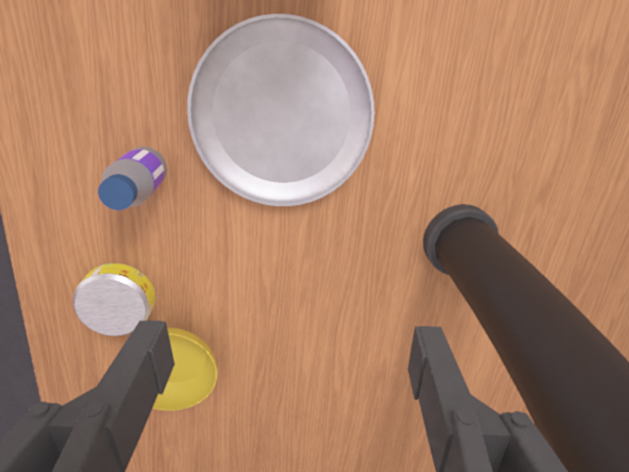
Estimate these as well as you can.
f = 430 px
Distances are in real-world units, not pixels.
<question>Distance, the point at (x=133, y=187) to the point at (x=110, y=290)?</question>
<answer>approximately 16.2 centimeters</answer>
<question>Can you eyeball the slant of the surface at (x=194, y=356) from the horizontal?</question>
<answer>approximately 0°</answer>
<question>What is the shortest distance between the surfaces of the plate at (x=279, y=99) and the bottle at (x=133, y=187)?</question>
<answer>approximately 4.0 centimeters</answer>
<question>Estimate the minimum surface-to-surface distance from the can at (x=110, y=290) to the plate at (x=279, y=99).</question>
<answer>approximately 15.4 centimeters</answer>
